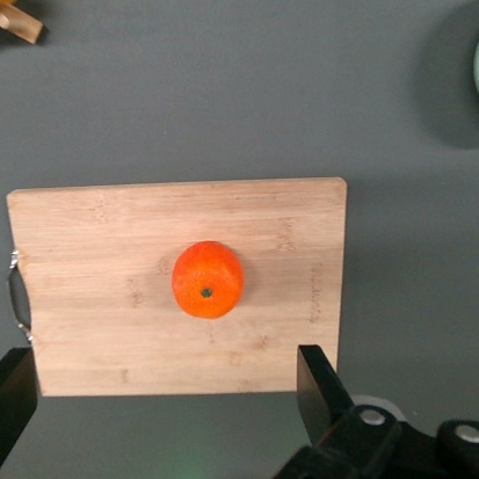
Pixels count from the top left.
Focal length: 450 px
Which direction of camera yaw, left or right, would bring the wooden cutting board near x=98, y=247 closer to the middle of the image?
(1) left
(2) right
1
To tow the wooden cutting board near x=98, y=247 further from the centre of the photo, which side of it should the rope be tied to, left or right?
(1) right
(2) left
2
